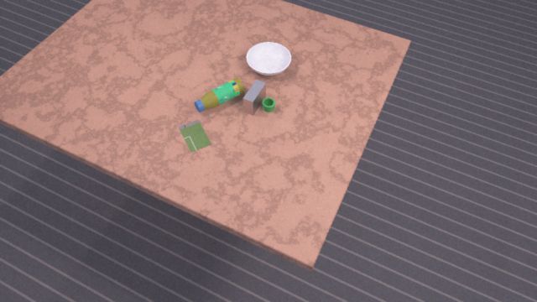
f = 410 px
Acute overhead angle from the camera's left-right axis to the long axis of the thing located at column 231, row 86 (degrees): 36
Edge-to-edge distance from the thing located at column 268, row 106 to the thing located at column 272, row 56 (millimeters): 76
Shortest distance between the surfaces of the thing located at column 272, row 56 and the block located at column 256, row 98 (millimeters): 47
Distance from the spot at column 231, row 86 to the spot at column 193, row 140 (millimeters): 170
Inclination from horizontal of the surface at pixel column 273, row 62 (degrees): 1
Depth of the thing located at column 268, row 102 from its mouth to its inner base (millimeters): 19
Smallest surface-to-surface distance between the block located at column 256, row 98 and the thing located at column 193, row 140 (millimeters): 113
